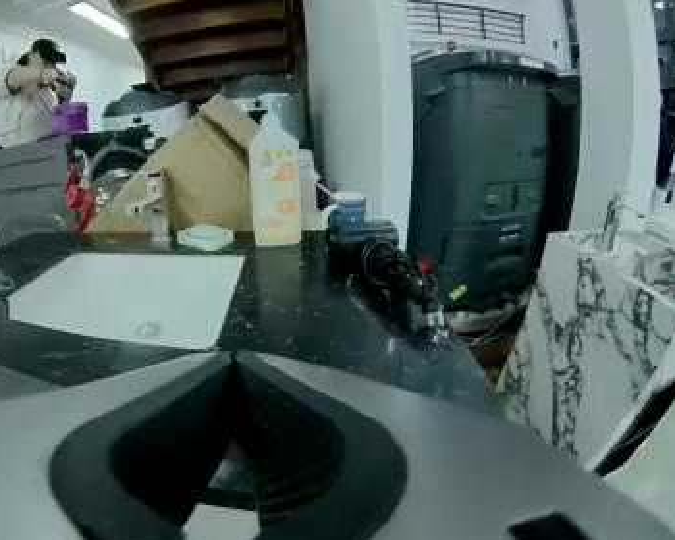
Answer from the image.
What depth does the camera see point <431, 355> at?
1: 343 mm 2: 175 mm 3: 481 mm 4: 245 mm

1

Judging by depth only, is point <369, 0> nearer to the viewer than point <83, 80>?
1: Yes 2: No

1

Depth reading at point <166, 344>?
1: 608 mm 2: 310 mm 3: 1195 mm

2

the depth at point <255, 228>?
1: 1031 mm 2: 586 mm 3: 333 mm

2

Calculate the distance from point <431, 355> to point <83, 80>.
1: 3946 mm 2: 7286 mm

1

How far off is point <419, 78> from whoever took this picture?
1: 312 mm 2: 921 mm 3: 1583 mm 4: 536 mm

2

Need depth of point <363, 99> from the camera.
1: 277 mm 2: 938 mm 3: 1728 mm 4: 510 mm

2

